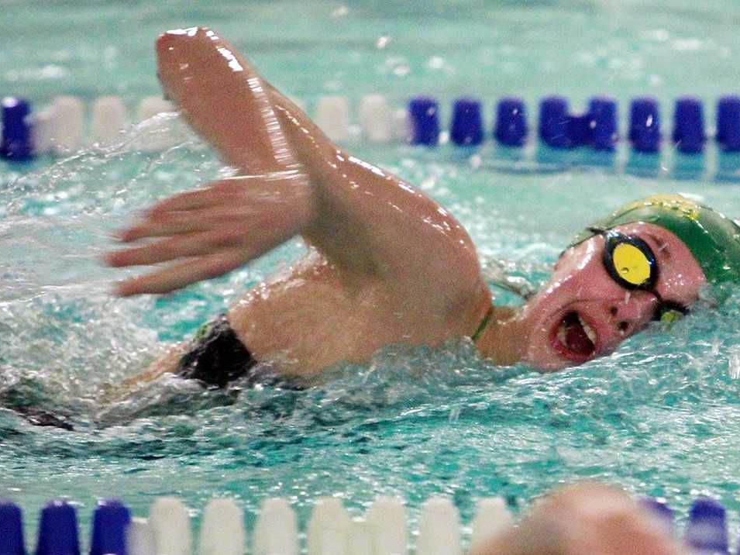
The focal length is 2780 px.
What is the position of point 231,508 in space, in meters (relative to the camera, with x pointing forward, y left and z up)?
(4.28, 0.21, -0.35)

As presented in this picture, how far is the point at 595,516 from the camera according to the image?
170cm

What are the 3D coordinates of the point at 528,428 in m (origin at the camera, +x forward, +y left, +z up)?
(4.98, -0.28, -0.27)

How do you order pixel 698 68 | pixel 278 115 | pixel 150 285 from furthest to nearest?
1. pixel 698 68
2. pixel 278 115
3. pixel 150 285

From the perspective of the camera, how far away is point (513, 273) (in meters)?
6.57

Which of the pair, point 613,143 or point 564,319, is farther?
point 613,143

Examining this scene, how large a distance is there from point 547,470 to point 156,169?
1.10 meters

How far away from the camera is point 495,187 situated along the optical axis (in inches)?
364

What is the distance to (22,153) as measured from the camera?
9.75 meters

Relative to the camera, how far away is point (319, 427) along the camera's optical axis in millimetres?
4959

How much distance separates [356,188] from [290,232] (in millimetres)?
676

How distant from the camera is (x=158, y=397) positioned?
16.6 feet

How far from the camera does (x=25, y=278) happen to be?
16.4ft

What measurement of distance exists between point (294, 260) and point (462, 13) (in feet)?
28.2

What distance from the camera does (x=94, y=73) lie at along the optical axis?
1215 cm

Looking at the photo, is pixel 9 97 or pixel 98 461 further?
pixel 9 97

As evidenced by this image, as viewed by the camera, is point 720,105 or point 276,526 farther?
point 720,105

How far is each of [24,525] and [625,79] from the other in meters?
7.89

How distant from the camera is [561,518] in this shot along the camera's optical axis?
67.4 inches

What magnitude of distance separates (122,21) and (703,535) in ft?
32.9

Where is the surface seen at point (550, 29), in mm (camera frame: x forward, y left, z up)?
(13661, -888, 1217)

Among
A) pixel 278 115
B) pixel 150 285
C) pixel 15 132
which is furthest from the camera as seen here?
pixel 15 132

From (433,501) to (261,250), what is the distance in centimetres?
58
